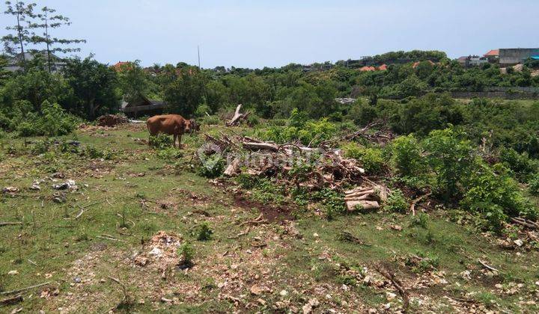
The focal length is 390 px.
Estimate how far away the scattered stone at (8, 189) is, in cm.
839.1
